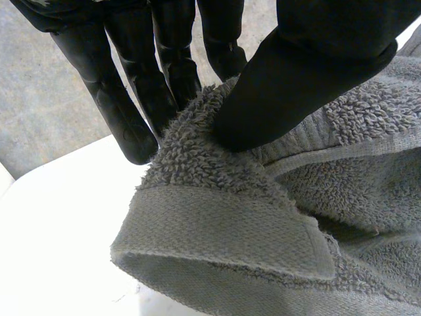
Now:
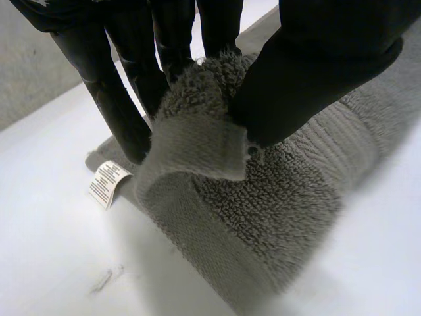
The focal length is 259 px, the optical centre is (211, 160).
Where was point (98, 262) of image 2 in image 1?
[123, 277]
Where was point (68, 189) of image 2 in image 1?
[119, 207]
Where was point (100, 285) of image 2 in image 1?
[118, 297]
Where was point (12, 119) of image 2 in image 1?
[97, 137]
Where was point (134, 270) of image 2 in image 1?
[147, 293]
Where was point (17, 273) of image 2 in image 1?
[64, 268]
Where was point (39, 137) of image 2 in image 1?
[111, 156]
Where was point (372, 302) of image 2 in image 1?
out of view
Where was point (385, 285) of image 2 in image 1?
out of view
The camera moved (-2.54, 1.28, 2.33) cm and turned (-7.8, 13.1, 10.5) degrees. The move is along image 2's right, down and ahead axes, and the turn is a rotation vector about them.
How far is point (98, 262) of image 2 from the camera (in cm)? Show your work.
Same point in image 1: (123, 277)
Lens distortion: small
Corrected for the turn = (123, 277) rotated by (7.8, -13.1, -10.5) degrees = (80, 266)
Parallax in x = 80 - 98 = -18 px
Pixels from centre = 80 - 211 = -131 px
Depth = (focal length * move right - pixels from centre * move ahead) / parallax = (259 * (-2.54) - (-131) * 2.33) / (-18) = (-657.86 - (-305.23)) / (-18) = -352.63 / (-18) = 19.6 cm
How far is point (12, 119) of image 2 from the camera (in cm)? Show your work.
Same point in image 1: (97, 137)
Lens distortion: small
Corrected for the turn = (97, 137) rotated by (7.8, -13.1, -10.5) degrees = (8, 126)
Parallax in y = 126 - 119 = 7 px, too small to triangulate
Depth ≈ 57.7 cm
